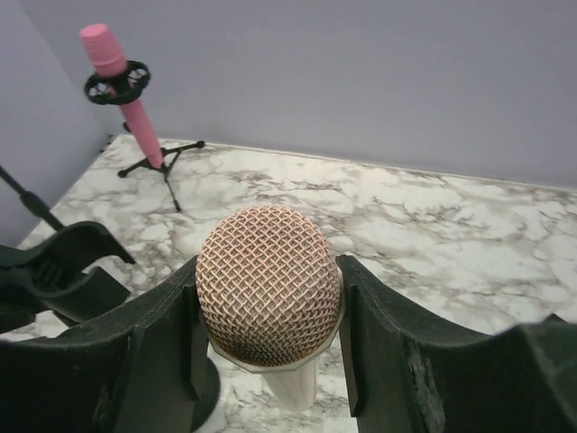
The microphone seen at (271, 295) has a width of 0.047 meters.
